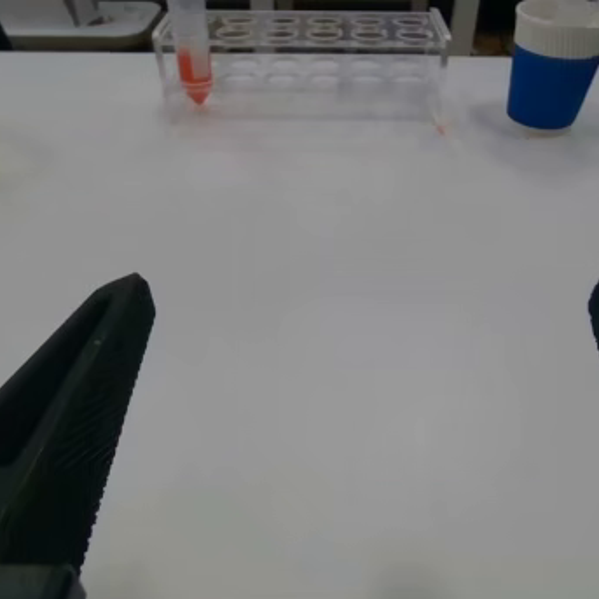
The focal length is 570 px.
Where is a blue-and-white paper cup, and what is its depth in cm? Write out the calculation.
Pixel: (561, 49)
Edges: (512, 61), (597, 70)
Size in the image = √((597 − 512)² + (70 − 61)²) = 85 px
Real size ≈ 6.6 cm
Depth = focal length × real size / size in the image = 570 × 6.6 / 85 = 44.3 cm
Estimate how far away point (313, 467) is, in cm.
25.6
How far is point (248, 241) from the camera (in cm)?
37.5
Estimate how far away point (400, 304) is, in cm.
33.4
